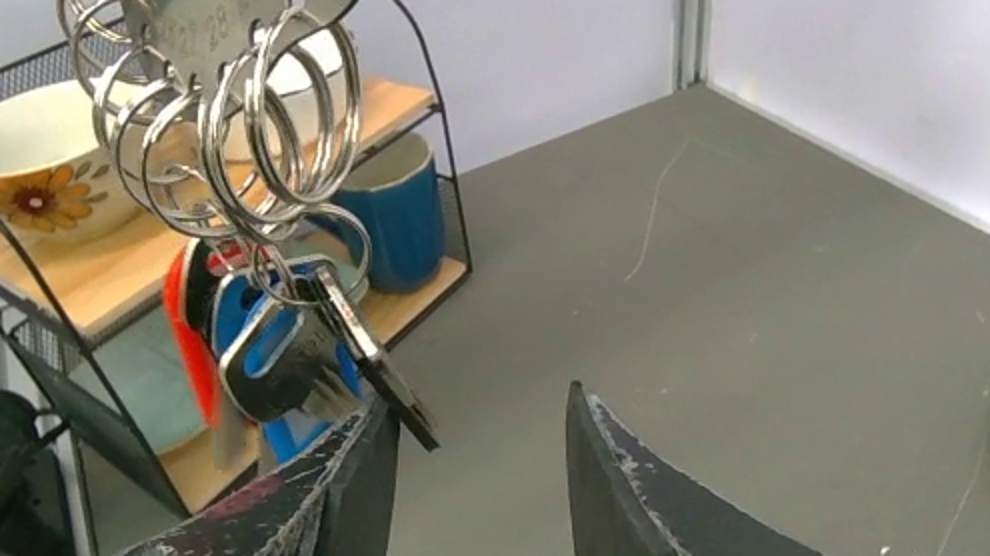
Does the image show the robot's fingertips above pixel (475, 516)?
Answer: yes
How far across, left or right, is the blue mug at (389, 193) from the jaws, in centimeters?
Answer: 7.5 cm left
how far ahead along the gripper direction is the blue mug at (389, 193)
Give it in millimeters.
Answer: 334 mm
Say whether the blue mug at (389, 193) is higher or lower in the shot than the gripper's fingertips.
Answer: higher
